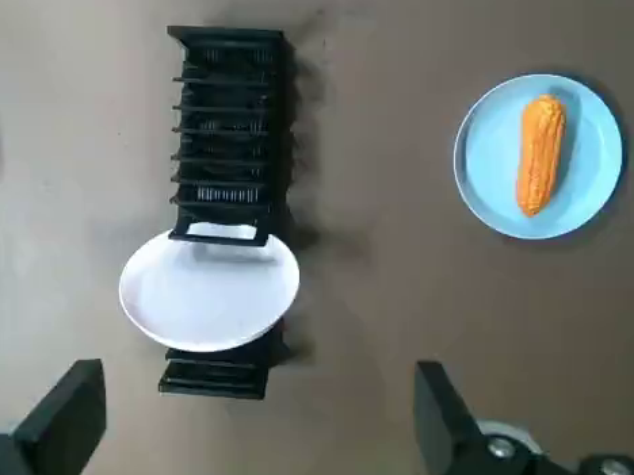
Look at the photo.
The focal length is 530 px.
Is the corn at (537, 152) narrow enough to fit in a gripper that opens to 17 mm?
nope
Left or right: in which direction does the corn at (537, 152) need to move to be horizontally centred, with the camera kept still?
left
With the wrist camera held in place, toward which side should the plate at (485, 187) be moved to centre it horizontally in the image?
left
